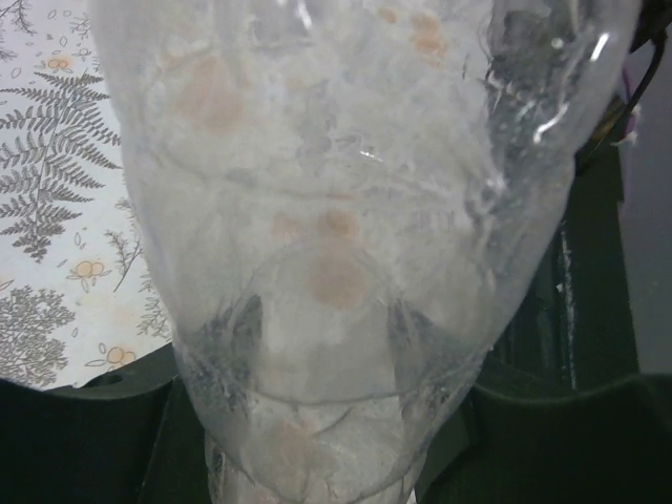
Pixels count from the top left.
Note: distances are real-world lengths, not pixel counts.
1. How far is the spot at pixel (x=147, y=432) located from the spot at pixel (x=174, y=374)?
1.9 cm
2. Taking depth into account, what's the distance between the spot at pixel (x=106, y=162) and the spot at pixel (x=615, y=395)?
32.5 cm
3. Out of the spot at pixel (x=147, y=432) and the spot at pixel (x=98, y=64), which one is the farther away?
The spot at pixel (x=98, y=64)
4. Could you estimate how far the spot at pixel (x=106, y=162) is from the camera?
29.3 cm
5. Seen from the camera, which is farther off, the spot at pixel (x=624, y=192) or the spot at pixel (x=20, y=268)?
The spot at pixel (x=624, y=192)
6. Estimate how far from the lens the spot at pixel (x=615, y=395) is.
3.8 cm
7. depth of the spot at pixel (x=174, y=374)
8.1 cm
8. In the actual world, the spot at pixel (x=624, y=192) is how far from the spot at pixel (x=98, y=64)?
46.4 cm
